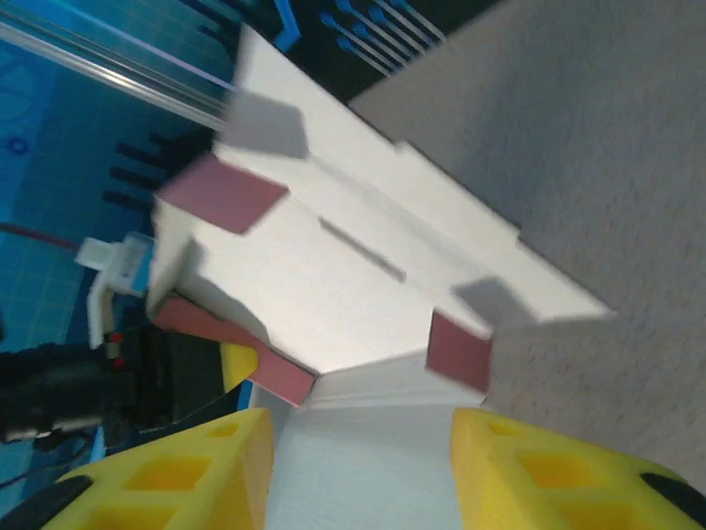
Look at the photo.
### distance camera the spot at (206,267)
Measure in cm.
About 25.0 centimeters.

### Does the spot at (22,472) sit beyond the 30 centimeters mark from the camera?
Yep.

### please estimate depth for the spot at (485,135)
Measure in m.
Its depth is about 0.451 meters.

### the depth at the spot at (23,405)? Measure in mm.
249 millimeters, roughly.

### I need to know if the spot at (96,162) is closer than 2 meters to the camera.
Yep.

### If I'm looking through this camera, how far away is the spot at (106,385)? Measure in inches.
I'd say 9.7 inches.

